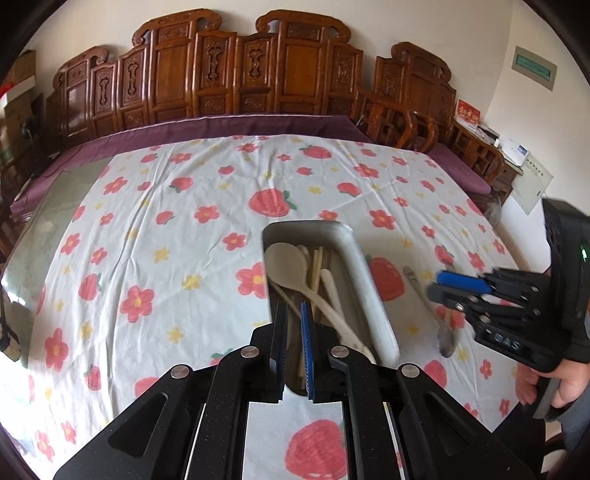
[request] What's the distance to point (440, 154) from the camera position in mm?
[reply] 1014
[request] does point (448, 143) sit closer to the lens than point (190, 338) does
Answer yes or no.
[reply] no
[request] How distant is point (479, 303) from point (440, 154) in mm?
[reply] 1264
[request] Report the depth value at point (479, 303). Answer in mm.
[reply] 132
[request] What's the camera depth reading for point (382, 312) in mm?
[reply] 226
